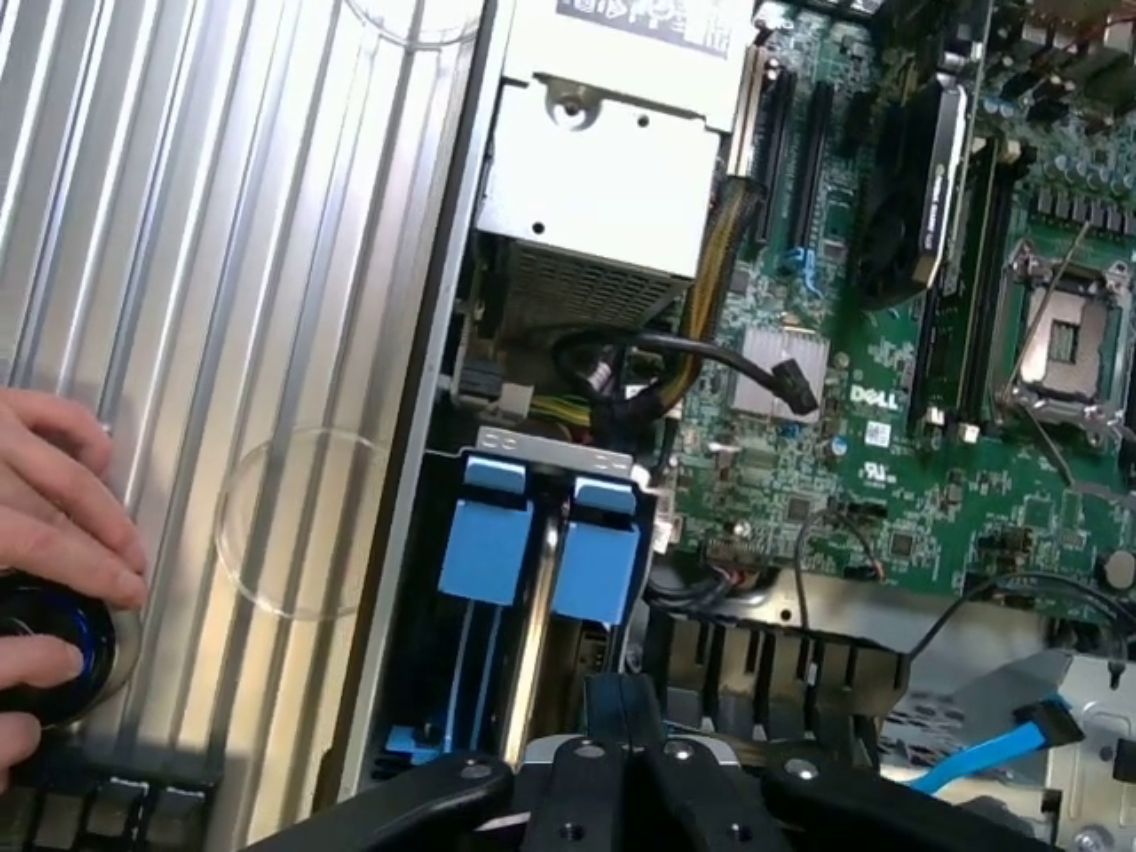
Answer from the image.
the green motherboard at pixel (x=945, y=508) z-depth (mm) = 361
